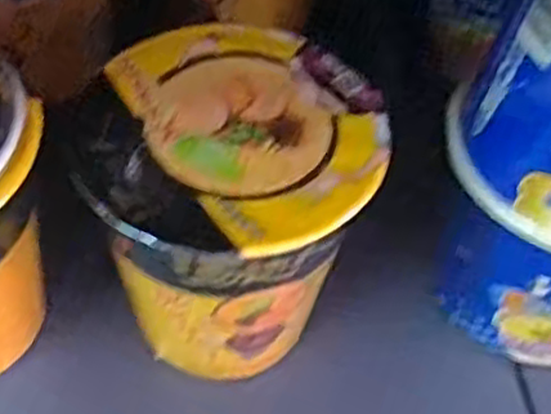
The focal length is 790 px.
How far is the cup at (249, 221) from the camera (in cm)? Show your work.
Opposite edges: (226, 22), (226, 379)
Real span ≈ 14.0 cm
Span in the image = 379 - 22 = 357 px
Depth = focal length · real span / span in the image = 790 · 14.0 / 357 = 31.0 cm
